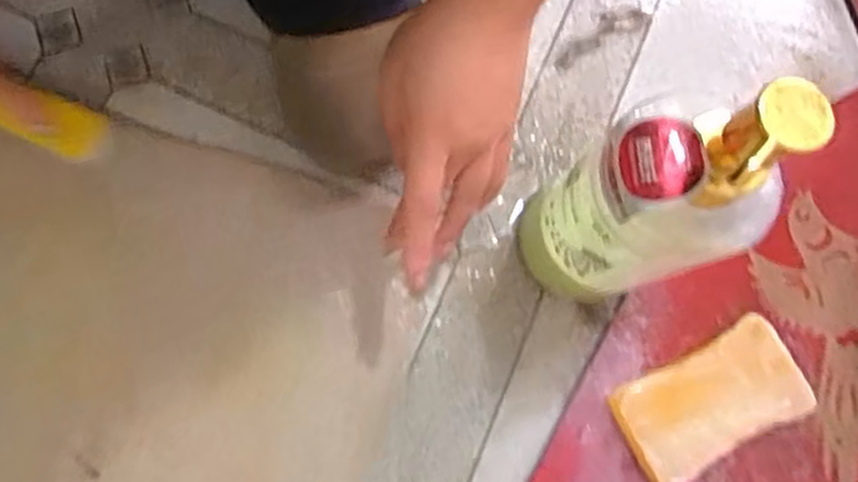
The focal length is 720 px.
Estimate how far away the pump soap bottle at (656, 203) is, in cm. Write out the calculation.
Opposite edges: (516, 242), (835, 130)
Actual span ≈ 15.8 cm
Span in the image = √((835 − 516)² + (242 − 130)²) = 338 px
Distance = focal length × actual span ÷ span in the image = 720 × 15.8 ÷ 338 = 33.7 cm
